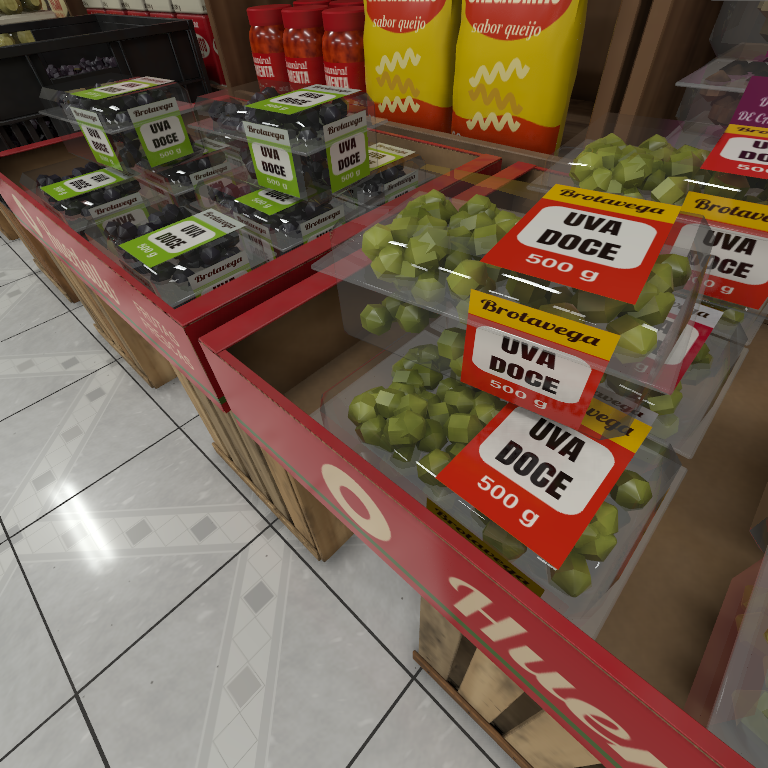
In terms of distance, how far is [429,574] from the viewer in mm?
208

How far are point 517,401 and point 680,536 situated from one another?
14.2 centimetres

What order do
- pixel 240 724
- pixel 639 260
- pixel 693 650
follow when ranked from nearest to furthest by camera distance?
pixel 639 260
pixel 693 650
pixel 240 724

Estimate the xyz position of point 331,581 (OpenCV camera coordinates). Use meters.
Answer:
(-0.086, 0.323, 0.691)

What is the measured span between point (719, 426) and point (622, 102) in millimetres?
296

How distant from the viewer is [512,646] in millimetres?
184

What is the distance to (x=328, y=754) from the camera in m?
0.54

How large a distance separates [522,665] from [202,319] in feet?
0.89

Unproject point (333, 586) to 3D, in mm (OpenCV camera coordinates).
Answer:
(-82, 329, 686)

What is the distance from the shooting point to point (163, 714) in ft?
1.90

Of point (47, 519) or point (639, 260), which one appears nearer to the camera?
point (639, 260)

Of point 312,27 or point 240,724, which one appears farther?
point 312,27

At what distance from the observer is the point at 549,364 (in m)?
0.19

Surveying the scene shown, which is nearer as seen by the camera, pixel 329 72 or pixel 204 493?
pixel 329 72

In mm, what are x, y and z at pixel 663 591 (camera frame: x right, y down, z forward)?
(153, 113, 231)

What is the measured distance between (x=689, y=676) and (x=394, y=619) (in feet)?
1.68

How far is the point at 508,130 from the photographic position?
48.7cm

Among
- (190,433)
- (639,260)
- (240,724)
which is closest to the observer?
(639,260)

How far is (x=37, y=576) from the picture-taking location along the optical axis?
28.39 inches

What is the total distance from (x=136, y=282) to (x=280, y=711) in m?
0.58

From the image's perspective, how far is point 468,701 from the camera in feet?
1.78

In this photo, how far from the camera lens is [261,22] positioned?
0.67 meters

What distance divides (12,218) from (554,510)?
157.1 centimetres
